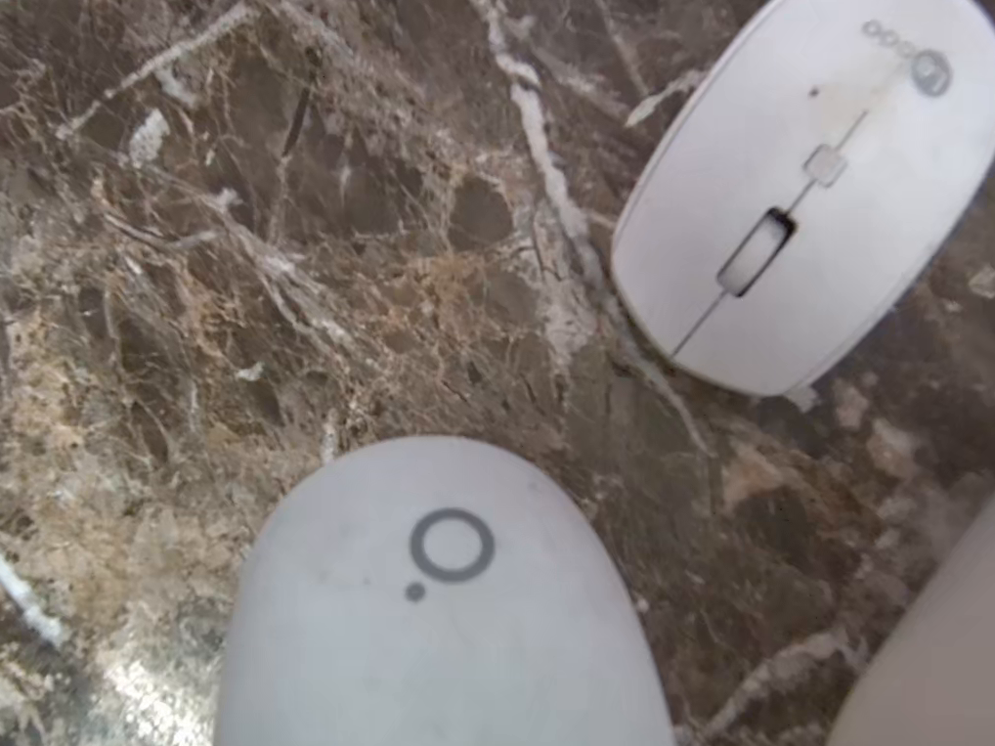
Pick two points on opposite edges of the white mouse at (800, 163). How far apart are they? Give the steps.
Actual size ≈ 5.9 cm
Opposite edges: (698, 90), (930, 256)
Size in pixels = √((930 - 698)² + (256 - 90)²) = 285 px
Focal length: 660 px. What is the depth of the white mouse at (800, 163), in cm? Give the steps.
Depth = focal length × actual size / size in pixels = 660 × 5.9 / 285 = 13.7 cm
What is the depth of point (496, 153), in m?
0.161
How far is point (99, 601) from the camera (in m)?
0.146
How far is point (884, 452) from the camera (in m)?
0.155
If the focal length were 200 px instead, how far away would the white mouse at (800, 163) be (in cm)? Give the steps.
Depth = focal length × actual size / size in pixels = 200 × 5.9 / 285 = 4.1 cm
